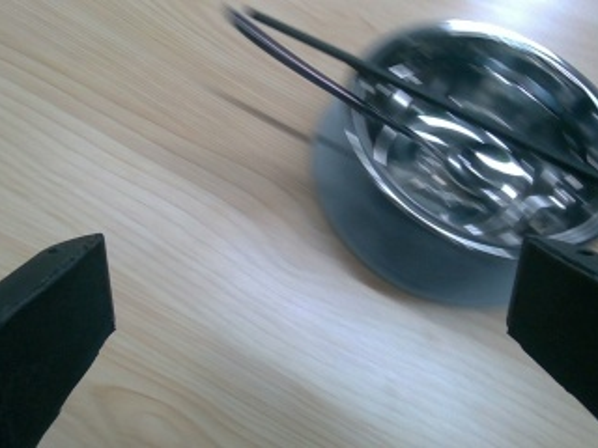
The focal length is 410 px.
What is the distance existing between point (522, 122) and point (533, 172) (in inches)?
1.20

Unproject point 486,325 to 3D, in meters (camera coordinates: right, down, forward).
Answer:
(0.091, 0.050, 0.204)

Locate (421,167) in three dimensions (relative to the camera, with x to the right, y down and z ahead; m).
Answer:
(0.067, -0.032, 0.230)

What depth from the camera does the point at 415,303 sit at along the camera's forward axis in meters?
0.204

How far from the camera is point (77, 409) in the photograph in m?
0.164

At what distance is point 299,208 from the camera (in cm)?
21.9

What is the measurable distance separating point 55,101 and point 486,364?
0.895 feet

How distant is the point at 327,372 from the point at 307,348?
1.4cm

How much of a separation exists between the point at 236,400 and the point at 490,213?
6.33 inches

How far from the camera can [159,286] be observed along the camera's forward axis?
7.52 inches

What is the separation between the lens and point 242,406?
173 millimetres

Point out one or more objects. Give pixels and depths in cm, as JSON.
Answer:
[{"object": "steel bowl", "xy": [483, 148], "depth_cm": 23.0}, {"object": "chopsticks", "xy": [477, 118], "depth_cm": 23.5}]

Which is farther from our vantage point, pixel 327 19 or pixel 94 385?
pixel 327 19

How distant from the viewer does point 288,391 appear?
0.178 m

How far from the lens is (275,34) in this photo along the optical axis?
0.278m

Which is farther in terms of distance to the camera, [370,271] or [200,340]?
[370,271]

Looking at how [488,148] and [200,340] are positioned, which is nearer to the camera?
[200,340]

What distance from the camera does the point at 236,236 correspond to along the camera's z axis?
0.681 ft
